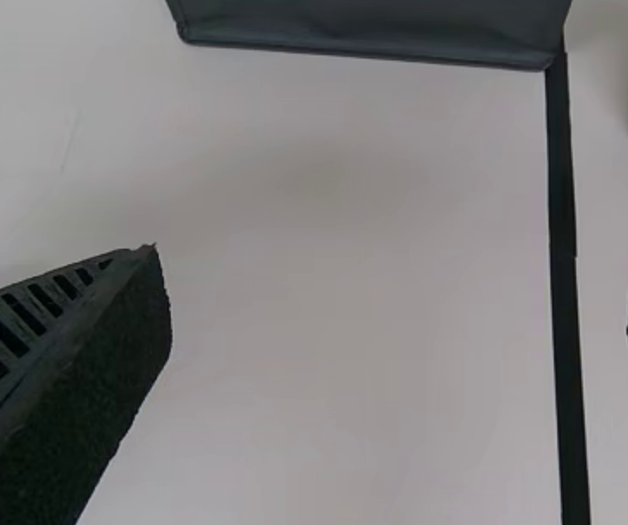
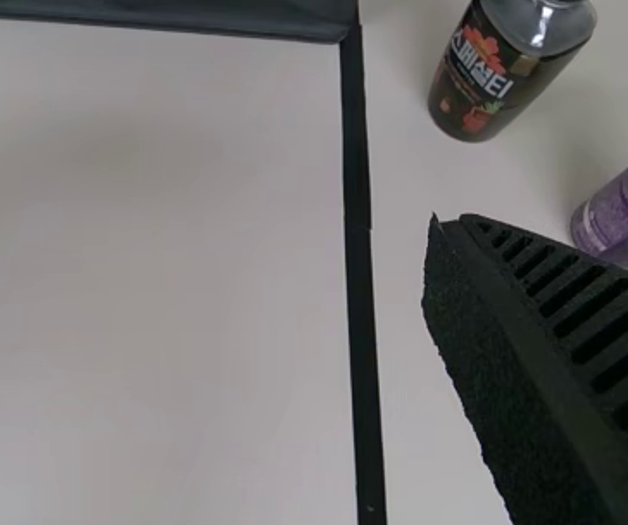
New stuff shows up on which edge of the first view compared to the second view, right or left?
Left.
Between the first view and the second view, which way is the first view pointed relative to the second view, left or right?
Left.
